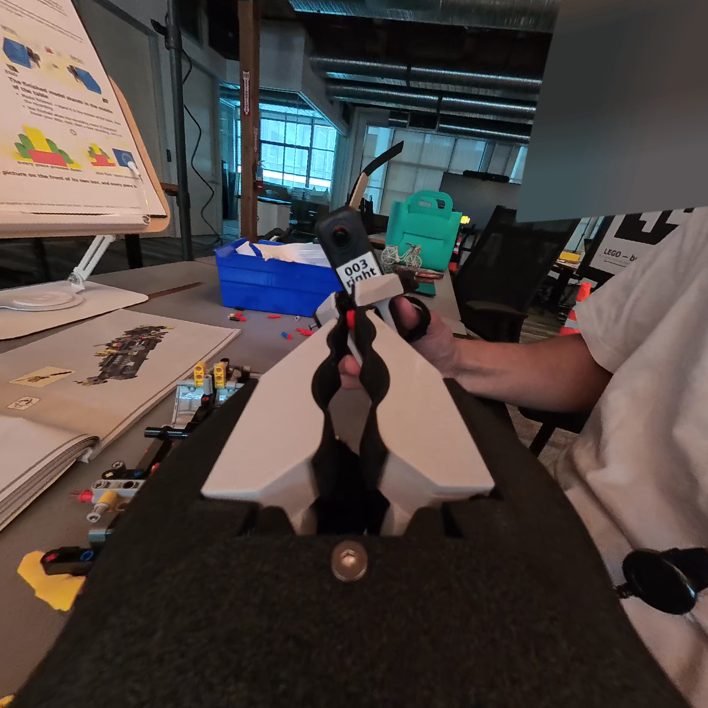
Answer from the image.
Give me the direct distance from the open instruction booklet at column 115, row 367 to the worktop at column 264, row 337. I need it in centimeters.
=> 19.0 cm
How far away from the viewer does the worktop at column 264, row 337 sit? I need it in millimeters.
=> 468 mm
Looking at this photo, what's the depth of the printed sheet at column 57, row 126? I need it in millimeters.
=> 376 mm
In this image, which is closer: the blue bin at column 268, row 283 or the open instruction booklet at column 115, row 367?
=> the open instruction booklet
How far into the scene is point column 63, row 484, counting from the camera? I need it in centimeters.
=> 20.6 cm
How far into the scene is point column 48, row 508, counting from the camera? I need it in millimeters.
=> 191 mm
